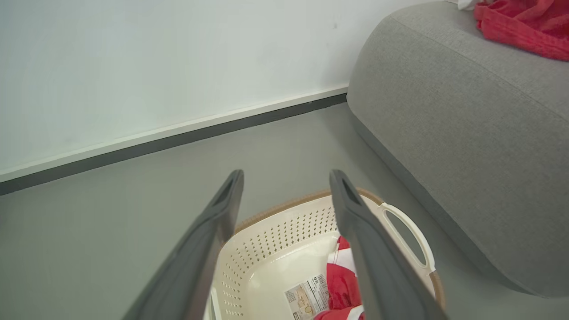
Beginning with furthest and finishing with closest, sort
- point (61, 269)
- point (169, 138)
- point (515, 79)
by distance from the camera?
point (169, 138) > point (61, 269) > point (515, 79)

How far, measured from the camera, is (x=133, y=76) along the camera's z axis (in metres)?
0.43

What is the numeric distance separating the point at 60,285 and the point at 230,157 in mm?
429

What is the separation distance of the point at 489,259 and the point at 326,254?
0.28 m

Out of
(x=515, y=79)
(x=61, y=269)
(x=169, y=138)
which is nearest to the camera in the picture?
(x=515, y=79)

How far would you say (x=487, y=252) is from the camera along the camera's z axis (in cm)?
34.3

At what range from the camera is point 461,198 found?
357 millimetres

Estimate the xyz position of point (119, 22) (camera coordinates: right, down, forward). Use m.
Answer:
(-0.291, -0.257, 0.357)

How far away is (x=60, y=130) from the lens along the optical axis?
1.429 ft

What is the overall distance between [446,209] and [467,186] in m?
0.07

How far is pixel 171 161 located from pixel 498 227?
2.240 ft

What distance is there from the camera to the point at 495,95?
0.952ft

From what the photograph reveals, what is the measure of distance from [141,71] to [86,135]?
0.20 meters

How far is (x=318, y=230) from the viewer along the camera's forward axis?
1.438 ft

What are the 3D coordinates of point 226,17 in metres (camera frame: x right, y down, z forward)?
(-0.120, -0.305, 0.422)

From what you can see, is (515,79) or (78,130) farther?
(78,130)

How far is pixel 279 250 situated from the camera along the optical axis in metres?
0.43

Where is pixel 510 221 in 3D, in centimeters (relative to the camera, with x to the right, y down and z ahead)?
(32.9, 7.8, 29.9)

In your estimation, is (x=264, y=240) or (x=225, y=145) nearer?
(x=264, y=240)

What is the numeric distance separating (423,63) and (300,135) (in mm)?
349

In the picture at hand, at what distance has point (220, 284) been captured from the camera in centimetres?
28.6

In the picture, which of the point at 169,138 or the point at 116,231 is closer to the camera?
the point at 116,231

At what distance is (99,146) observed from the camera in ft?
1.61
